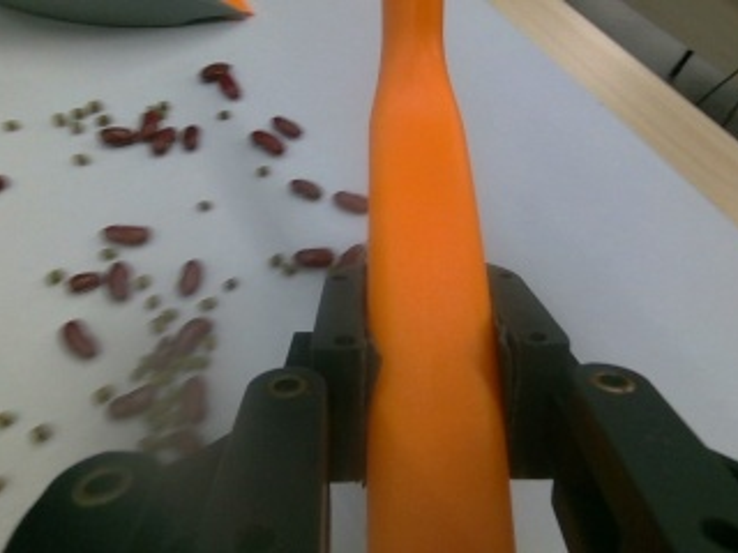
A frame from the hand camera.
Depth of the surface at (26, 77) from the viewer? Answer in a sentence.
It's about 22.7 cm away.
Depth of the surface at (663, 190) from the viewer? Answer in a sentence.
It's about 25.5 cm away.
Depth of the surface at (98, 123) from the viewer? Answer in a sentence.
It's about 21.8 cm away.
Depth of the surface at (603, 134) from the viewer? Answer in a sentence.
It's about 27.1 cm away.
